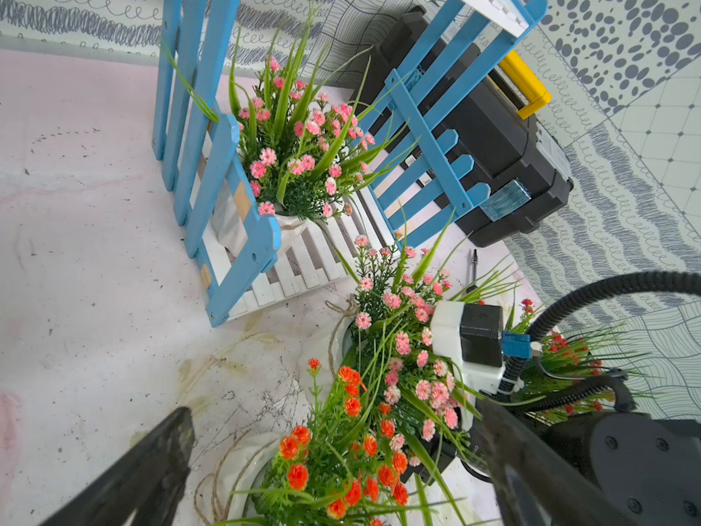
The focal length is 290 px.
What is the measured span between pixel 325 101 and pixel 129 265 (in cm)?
22.2

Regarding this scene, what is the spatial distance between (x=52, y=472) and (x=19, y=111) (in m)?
0.294

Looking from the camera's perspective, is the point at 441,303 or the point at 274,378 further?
the point at 274,378

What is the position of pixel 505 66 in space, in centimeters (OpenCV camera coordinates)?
(25.2, -30.1, 48.8)

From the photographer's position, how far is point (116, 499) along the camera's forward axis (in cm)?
6.2

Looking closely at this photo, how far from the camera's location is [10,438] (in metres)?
0.187

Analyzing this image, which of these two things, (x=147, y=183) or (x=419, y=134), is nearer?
(x=147, y=183)

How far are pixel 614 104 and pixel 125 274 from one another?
31.10 inches

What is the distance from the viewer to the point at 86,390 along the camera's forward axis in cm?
21.6

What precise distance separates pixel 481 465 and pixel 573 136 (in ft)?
2.072

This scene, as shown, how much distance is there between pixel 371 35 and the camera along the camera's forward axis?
0.555m

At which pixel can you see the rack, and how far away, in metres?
(215,182), 0.214 metres

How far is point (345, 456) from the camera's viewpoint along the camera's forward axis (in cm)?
16.2

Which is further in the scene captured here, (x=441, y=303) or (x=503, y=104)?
(x=503, y=104)

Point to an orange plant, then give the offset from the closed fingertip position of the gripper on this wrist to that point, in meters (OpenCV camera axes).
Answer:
(346, 473), offset (0.002, 0.053, 0.059)

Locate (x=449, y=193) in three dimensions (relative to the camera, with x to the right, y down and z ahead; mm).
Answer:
(122, -83, 375)

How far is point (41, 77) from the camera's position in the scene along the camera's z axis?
280 mm

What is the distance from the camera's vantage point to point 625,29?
1.697 ft

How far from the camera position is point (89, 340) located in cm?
22.8
